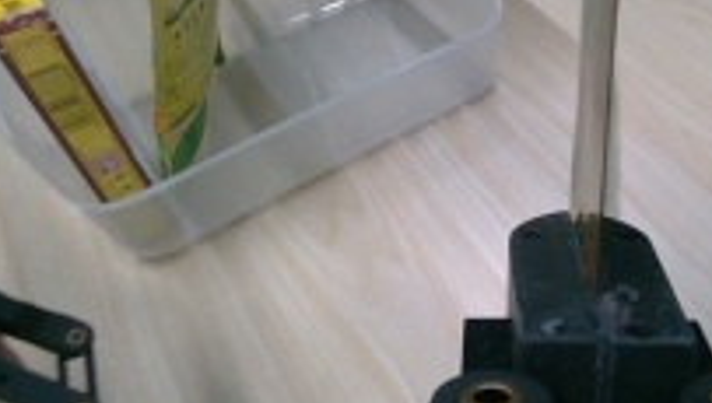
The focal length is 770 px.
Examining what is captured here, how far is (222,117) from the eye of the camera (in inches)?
17.78

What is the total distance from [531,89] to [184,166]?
0.186 meters

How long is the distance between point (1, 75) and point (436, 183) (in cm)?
20.3

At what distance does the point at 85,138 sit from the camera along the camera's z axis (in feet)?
1.129

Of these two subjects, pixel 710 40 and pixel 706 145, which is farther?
pixel 710 40

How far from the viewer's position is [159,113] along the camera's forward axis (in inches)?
13.57

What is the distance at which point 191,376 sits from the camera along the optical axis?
342 mm

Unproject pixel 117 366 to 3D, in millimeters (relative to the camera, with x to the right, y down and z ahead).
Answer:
(-101, 72, 354)

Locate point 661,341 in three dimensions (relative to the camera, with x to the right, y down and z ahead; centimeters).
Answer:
(3.1, 1.4, 7.3)

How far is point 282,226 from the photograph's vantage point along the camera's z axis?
0.388 m

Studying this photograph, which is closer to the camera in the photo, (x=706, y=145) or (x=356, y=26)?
(x=706, y=145)

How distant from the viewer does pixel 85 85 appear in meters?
0.331

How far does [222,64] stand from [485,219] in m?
0.202

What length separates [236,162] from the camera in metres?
0.359

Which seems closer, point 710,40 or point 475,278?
point 475,278

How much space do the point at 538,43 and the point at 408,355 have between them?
0.708ft

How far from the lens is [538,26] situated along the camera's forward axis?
45.3cm

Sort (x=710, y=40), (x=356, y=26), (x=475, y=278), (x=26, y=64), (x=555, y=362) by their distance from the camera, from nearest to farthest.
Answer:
(x=555, y=362), (x=26, y=64), (x=475, y=278), (x=710, y=40), (x=356, y=26)

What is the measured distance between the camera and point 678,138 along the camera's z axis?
1.223 feet

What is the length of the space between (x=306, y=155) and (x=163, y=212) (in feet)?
0.230

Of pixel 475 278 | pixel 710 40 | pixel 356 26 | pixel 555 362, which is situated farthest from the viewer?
pixel 356 26

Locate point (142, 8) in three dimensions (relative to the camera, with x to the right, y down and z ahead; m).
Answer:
(-0.113, -0.105, 0.446)
